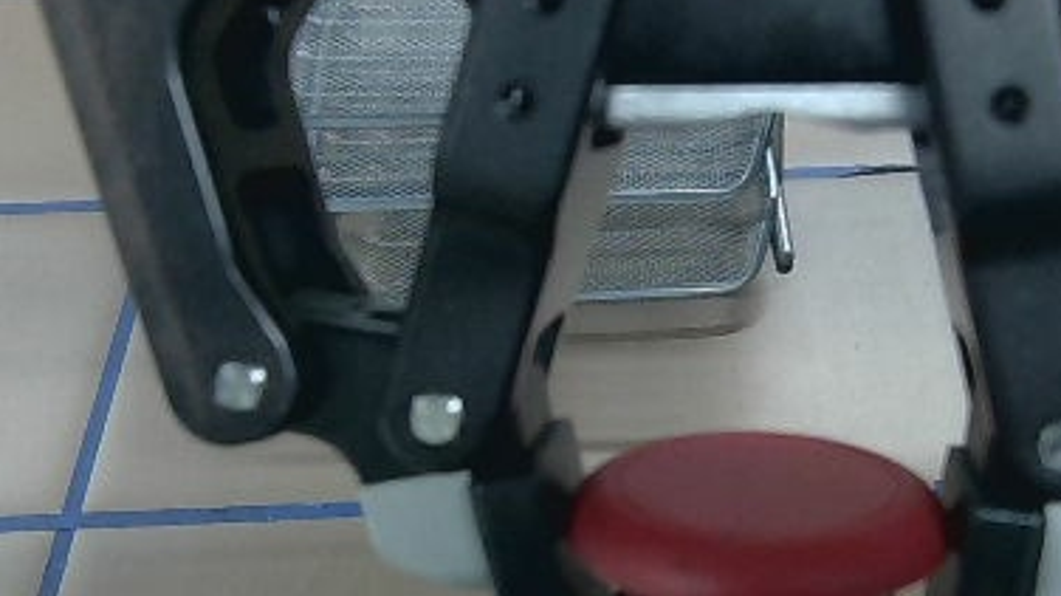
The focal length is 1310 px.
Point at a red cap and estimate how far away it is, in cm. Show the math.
Position in the image: (757, 543)
Opposite edges: (571, 542), (946, 542)
Span in the image = 946 − 571 = 375 px
Physical span ≈ 3.7 cm
Distance from the camera = focal length × physical span / span in the image = 1310 × 3.7 / 375 = 12.9 cm
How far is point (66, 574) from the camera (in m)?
0.65
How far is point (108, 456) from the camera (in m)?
0.69
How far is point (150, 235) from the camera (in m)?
0.12
